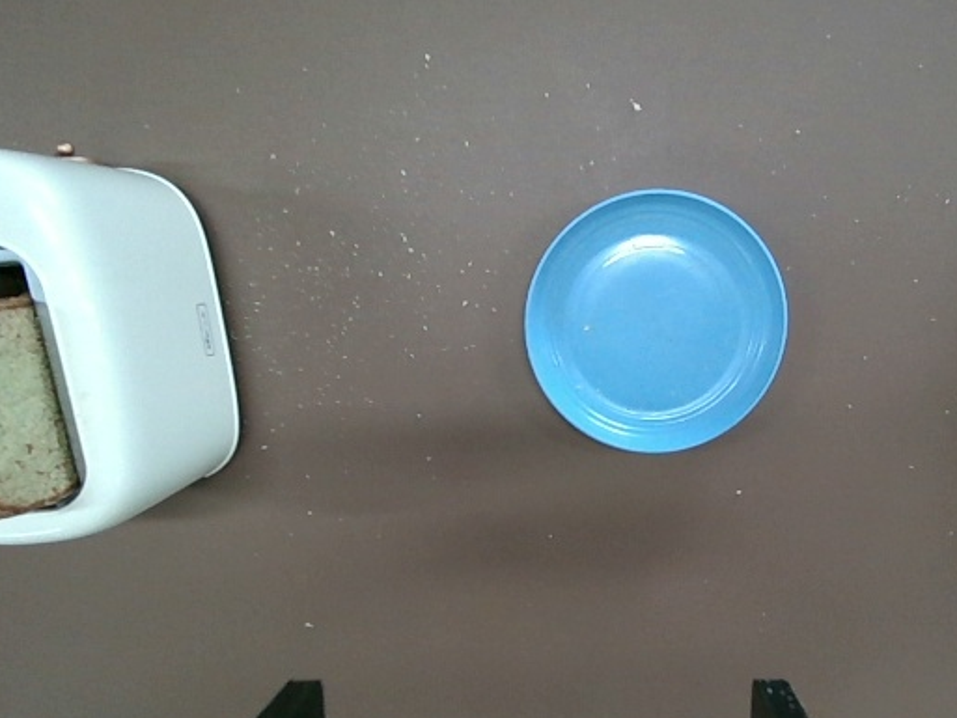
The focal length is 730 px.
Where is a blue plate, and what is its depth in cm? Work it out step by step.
Location: (657, 303)
Edges: (655, 191), (655, 452)
Size in pixels = 452 - 191 = 261 px
Real size: about 19.8 cm
Depth = focal length * real size / size in pixels = 730 * 19.8 / 261 = 55.4 cm
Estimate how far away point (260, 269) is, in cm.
54.8
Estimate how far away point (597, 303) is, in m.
0.558
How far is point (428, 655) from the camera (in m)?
0.627
